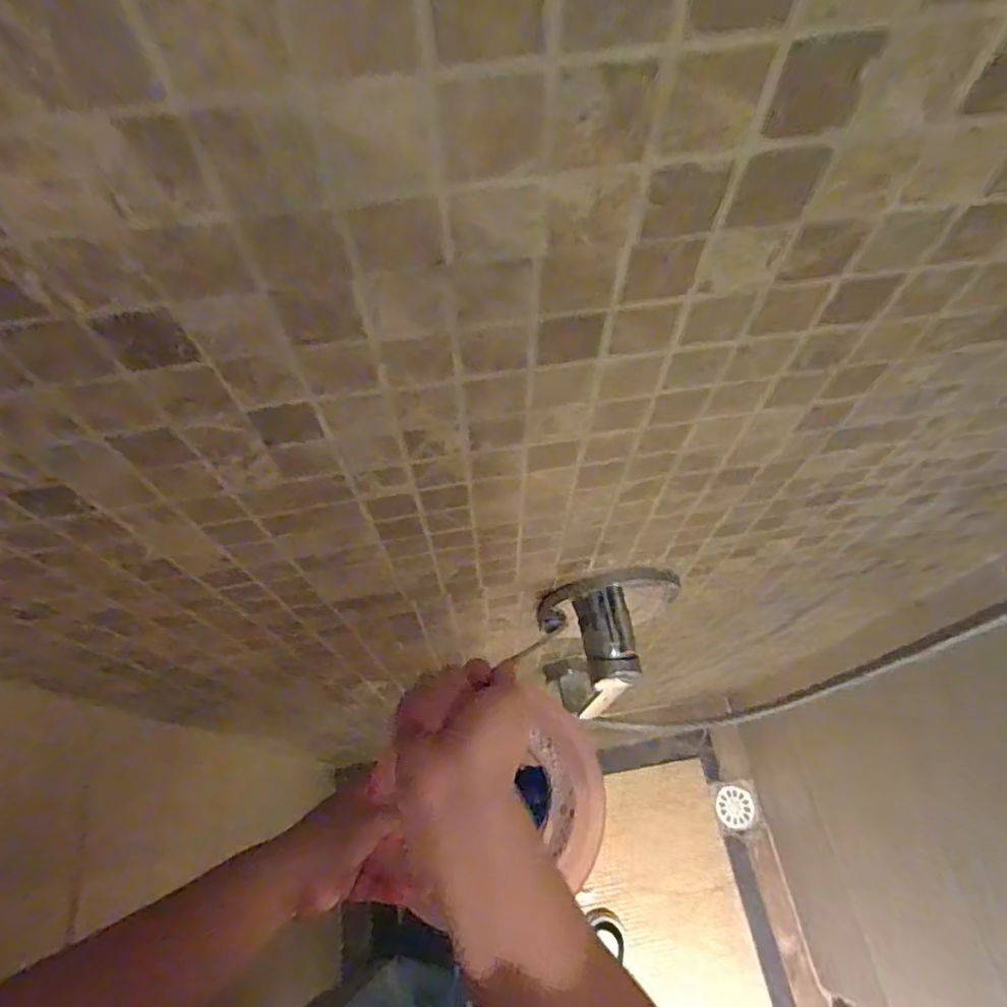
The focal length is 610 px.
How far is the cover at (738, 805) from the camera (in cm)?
135.7
